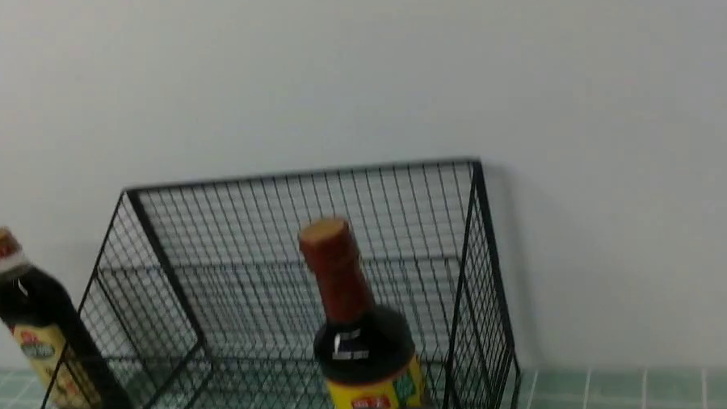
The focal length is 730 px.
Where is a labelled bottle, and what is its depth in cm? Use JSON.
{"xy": [35, 309], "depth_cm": 68.3}
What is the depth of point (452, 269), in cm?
67.7
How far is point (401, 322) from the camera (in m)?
0.47
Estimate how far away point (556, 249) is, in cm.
62.5
